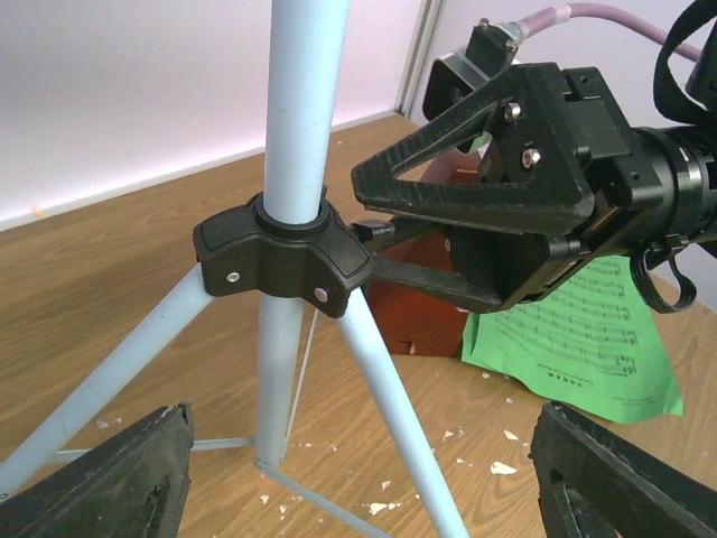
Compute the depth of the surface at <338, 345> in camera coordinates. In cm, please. 42 cm
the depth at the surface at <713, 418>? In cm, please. 45 cm
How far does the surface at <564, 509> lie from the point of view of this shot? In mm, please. 81 mm
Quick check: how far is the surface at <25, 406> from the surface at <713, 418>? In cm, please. 63 cm
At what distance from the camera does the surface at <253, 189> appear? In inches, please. 22 in
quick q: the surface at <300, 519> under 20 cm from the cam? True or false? False
